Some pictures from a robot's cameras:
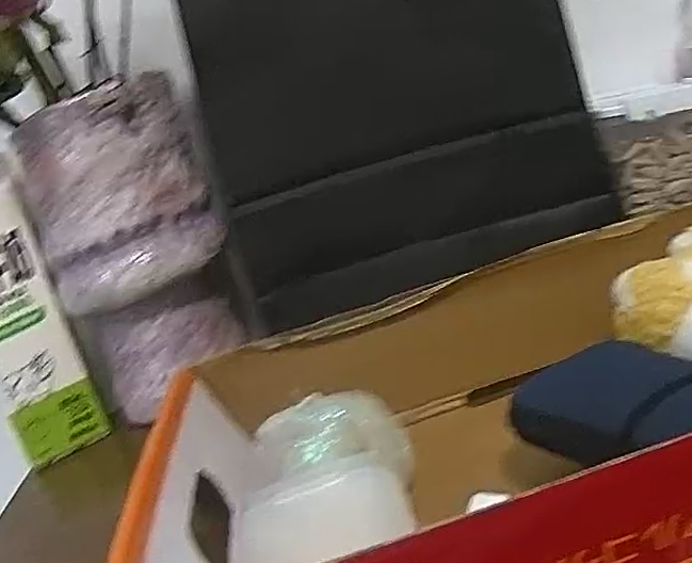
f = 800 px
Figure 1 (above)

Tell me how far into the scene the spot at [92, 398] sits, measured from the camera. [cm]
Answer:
59.5
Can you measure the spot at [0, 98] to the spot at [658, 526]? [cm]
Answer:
50.7
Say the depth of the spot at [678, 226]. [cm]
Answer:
40.6
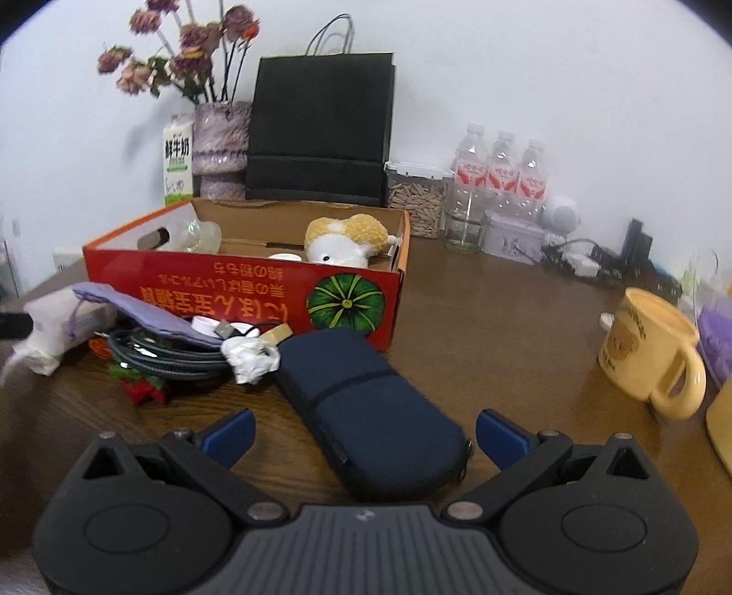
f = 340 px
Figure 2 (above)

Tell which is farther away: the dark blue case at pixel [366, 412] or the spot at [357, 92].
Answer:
spot at [357, 92]
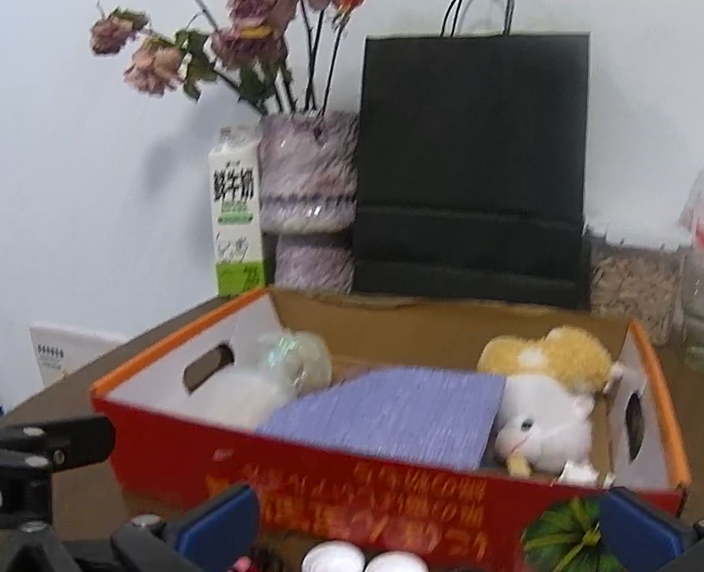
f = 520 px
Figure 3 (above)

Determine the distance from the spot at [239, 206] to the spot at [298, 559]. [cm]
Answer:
52.6
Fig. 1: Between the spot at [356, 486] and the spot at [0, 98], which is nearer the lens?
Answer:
spot at [356, 486]
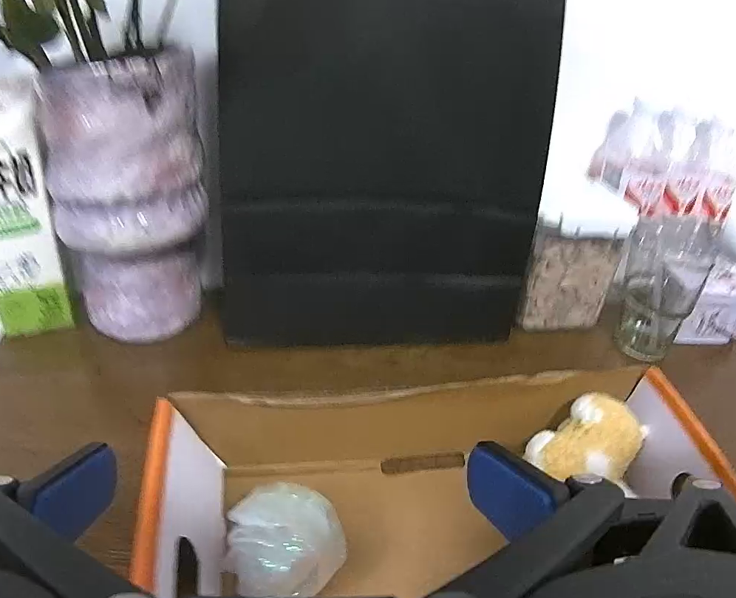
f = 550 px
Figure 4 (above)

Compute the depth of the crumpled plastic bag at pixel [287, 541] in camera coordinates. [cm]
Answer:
24.5
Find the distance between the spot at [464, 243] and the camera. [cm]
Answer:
45.0
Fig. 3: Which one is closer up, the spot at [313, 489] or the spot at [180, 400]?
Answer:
spot at [313, 489]
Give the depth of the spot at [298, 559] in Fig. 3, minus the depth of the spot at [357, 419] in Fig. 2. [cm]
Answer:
7.1
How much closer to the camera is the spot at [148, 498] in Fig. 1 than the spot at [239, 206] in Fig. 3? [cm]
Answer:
42.6
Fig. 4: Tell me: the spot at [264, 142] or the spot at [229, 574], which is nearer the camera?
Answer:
spot at [229, 574]
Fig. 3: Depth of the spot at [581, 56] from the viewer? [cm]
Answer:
44.9
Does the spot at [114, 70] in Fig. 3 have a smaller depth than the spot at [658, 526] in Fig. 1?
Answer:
nope
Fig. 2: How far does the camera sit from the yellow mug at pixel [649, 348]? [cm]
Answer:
22.5
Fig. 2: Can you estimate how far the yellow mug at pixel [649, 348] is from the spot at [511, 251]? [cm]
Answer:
35.0
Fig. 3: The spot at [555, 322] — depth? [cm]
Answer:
39.4
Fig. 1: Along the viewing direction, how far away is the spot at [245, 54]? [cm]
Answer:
52.7
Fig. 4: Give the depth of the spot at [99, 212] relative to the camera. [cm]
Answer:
37.5
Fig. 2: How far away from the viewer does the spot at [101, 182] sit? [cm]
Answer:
72.0
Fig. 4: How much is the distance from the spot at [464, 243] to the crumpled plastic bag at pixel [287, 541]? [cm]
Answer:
28.6
